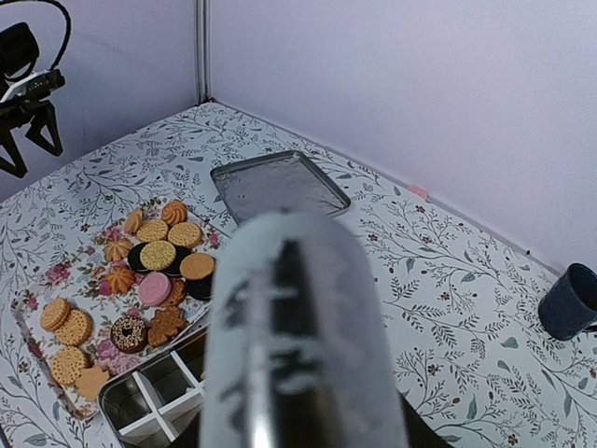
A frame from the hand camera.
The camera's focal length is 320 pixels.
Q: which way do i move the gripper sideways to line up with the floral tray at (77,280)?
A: left
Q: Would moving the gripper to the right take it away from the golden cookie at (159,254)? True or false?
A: true
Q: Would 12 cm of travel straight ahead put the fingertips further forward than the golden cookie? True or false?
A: false
